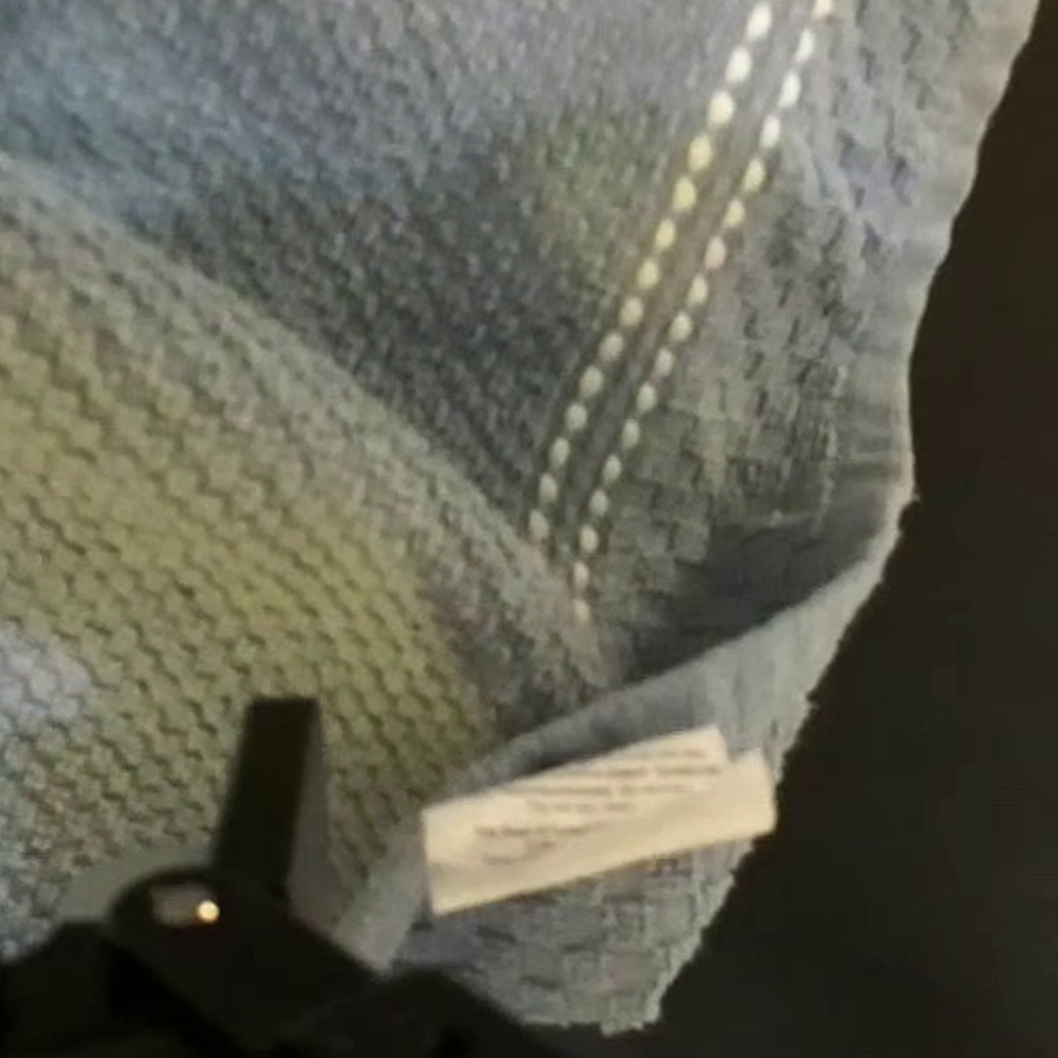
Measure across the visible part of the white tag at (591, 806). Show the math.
Actual size ≈ 1.5 cm
Edge pixels: (581, 764), (607, 869)
Size in the image = √((607 − 581)² + (869 − 764)²) = 108 px
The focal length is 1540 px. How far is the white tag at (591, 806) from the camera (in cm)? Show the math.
Depth = focal length × actual size ÷ size in the image = 1540 × 1.5 ÷ 108 = 21.4 cm
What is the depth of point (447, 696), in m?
0.220
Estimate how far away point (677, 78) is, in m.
0.200
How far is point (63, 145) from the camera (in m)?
0.172
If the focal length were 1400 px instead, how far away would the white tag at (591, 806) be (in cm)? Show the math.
Depth = focal length × actual size ÷ size in the image = 1400 × 1.5 ÷ 108 = 19.4 cm
